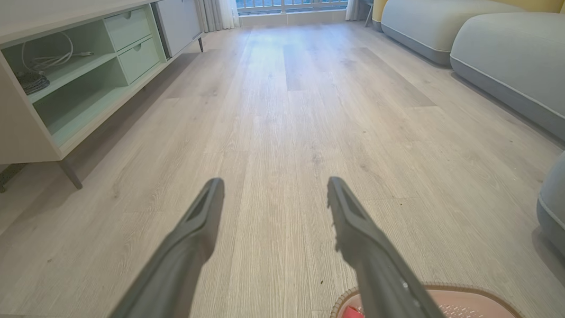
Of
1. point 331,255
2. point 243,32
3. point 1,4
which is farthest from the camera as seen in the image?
point 243,32

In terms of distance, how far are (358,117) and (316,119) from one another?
0.675 ft

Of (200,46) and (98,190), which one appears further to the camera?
(200,46)

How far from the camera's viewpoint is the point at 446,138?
3.473ft

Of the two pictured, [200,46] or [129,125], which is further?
[200,46]

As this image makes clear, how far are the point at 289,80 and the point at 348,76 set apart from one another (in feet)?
1.324

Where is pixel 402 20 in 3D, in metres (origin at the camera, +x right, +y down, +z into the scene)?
(1.016, -1.176, 2.139)

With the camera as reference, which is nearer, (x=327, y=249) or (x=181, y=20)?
(x=327, y=249)

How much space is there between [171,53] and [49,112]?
0.812m

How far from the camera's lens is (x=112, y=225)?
79.3 cm

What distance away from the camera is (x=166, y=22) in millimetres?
1607

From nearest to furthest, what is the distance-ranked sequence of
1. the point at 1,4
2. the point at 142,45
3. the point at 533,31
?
the point at 1,4 < the point at 533,31 < the point at 142,45

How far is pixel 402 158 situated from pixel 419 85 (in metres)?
0.789

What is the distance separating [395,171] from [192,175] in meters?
0.737

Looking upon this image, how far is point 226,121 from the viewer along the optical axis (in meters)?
1.294

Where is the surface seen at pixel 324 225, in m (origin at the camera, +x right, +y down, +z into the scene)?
(0.119, 0.189, 0.742)

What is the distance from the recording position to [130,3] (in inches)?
46.09

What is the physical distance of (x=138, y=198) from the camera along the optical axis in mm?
882

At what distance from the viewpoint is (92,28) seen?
105.2cm

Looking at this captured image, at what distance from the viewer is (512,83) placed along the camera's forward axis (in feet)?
3.759

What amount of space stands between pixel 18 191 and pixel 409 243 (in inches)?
54.69

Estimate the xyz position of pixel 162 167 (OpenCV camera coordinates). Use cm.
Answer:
(-47.5, 3.3, 101.9)

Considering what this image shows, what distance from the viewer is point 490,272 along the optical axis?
595mm
